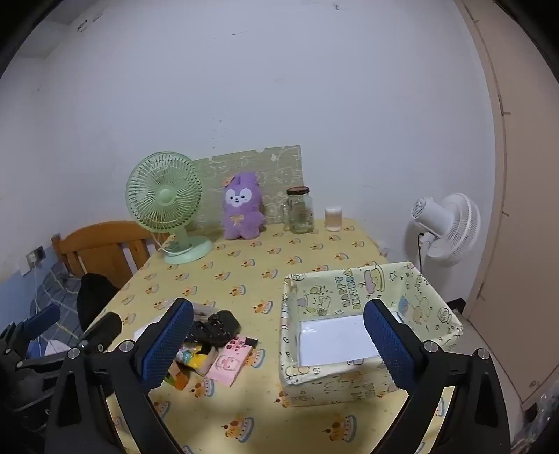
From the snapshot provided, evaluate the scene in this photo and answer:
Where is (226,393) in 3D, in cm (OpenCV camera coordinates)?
(-6.8, 20.1, 22.7)

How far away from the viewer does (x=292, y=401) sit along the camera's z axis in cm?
18.9

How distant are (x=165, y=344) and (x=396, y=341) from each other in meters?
0.094

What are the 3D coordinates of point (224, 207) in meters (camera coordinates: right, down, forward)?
(-0.178, -0.110, 0.707)

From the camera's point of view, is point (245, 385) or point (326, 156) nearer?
point (245, 385)

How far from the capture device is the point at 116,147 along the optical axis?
658 mm

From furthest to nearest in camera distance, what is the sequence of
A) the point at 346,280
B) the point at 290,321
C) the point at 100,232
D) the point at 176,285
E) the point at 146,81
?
the point at 100,232 → the point at 146,81 → the point at 176,285 → the point at 346,280 → the point at 290,321

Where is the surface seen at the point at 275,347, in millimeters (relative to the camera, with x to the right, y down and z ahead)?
(-3, 162, 300)

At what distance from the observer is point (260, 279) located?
0.479 m

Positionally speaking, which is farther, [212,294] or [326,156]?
[326,156]

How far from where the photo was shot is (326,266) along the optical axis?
494 mm

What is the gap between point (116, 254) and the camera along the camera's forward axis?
0.833 m

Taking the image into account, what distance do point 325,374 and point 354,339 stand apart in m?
0.150

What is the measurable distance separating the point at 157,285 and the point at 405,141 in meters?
0.970

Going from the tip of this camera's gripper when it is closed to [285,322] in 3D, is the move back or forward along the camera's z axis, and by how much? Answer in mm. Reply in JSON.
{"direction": "forward", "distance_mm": 88}

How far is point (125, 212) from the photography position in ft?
2.530

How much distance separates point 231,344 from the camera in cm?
29.9

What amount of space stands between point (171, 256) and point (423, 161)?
1003 mm

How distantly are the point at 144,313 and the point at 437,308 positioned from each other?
52.6cm

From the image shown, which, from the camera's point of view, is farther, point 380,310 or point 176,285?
point 176,285

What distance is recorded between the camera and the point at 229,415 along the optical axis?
19.5 cm

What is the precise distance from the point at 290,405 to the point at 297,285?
0.165 m

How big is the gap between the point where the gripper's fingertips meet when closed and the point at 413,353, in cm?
8.5

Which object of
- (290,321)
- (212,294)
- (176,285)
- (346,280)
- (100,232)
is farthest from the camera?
(100,232)

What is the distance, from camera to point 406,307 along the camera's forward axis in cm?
27.6

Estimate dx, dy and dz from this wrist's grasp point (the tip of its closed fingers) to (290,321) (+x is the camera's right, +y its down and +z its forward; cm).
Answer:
(1.3, 5.5, 10.1)

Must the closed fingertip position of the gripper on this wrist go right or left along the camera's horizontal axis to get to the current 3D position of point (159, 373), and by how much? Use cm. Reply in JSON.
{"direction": "left", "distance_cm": 4.7}
